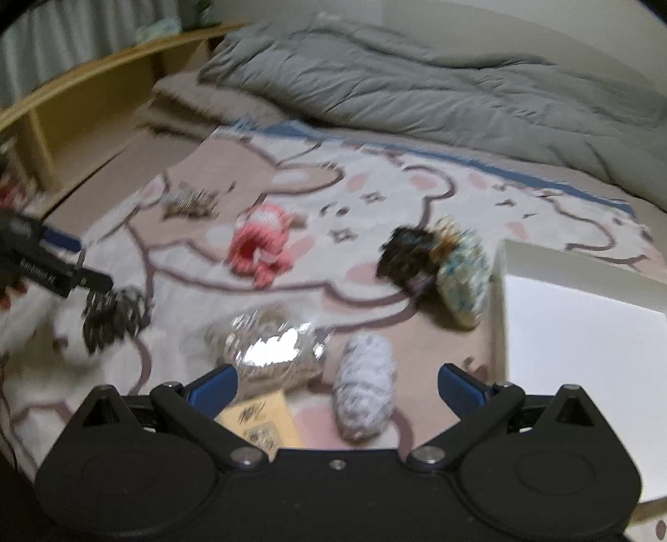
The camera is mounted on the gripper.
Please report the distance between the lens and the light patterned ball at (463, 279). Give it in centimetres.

Roughly 25 cm.

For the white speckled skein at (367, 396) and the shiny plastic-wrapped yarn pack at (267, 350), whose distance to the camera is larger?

That would be the shiny plastic-wrapped yarn pack.

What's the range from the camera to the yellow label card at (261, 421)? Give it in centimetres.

Somewhere near 20 cm.

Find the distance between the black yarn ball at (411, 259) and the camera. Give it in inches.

Around 12 in.

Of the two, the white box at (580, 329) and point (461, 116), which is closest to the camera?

The white box at (580, 329), by the look of it.

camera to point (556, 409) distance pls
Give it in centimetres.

Depth: 6 cm.

